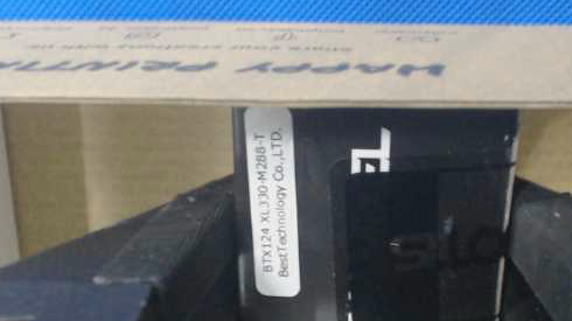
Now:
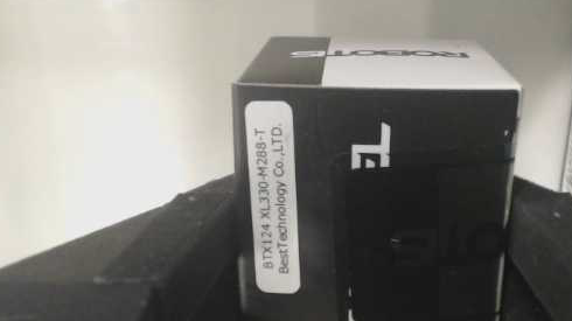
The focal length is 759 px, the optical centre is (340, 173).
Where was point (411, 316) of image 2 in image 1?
moved
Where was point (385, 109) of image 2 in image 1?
moved
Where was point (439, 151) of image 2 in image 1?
moved
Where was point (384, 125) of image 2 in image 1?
moved
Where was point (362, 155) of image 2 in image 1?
moved
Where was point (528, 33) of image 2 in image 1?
out of view
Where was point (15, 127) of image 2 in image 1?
out of view
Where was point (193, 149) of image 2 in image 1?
out of view
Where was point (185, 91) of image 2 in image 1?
out of view
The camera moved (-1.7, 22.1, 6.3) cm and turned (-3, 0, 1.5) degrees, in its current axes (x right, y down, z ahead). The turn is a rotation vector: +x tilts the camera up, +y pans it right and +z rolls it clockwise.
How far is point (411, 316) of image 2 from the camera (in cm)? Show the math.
In image 1: it moved, so can't triangulate
Estimated depth ≈ 13.1 cm
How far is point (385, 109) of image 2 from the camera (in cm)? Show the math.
In image 1: it moved, so can't triangulate
Estimated depth ≈ 11.6 cm
